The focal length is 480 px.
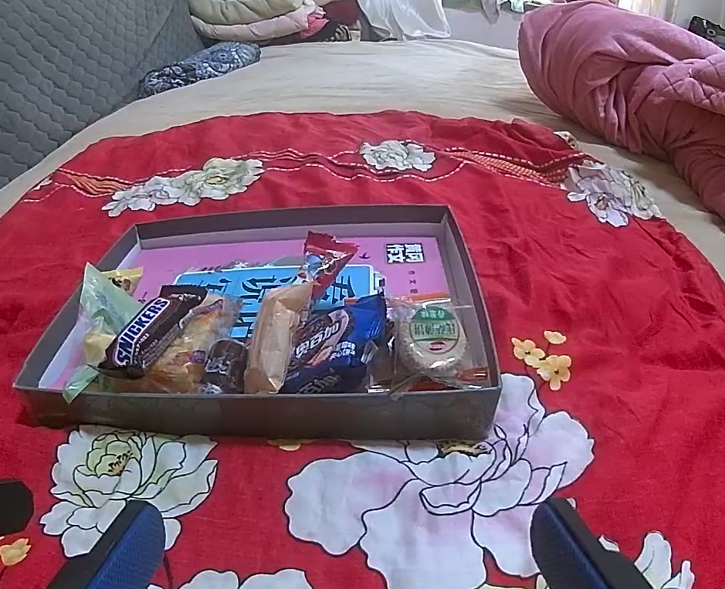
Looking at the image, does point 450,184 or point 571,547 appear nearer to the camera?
point 571,547

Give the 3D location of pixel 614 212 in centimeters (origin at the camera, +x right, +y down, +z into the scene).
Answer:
(29.2, -10.5, 49.3)

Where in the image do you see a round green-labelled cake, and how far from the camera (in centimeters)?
(431, 335), 23.7 centimeters

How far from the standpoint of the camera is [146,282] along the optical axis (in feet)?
1.262

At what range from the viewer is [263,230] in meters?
0.425

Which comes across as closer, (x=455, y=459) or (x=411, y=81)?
(x=455, y=459)

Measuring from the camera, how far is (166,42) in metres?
1.387

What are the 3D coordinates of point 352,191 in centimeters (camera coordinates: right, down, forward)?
(-1.0, -11.0, 50.0)

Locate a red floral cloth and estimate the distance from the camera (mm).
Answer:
[627, 331], 317 mm

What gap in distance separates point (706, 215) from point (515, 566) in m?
0.593

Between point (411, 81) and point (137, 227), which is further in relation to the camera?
point (411, 81)

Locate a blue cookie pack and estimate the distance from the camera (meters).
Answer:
(334,350), 0.241 meters

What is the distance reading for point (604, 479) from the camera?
206 mm

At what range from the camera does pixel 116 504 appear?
0.206 meters

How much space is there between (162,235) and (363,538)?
1.133 feet

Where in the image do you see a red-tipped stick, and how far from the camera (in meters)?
(326, 257), 0.312 meters

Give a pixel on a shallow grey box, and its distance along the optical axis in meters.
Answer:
[264, 413], 0.238 meters

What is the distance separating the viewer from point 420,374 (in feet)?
0.755

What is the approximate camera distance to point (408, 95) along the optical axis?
0.892 meters

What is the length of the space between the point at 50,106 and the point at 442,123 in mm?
854

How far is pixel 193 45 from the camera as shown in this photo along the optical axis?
161.2 cm

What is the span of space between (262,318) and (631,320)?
27.0 cm
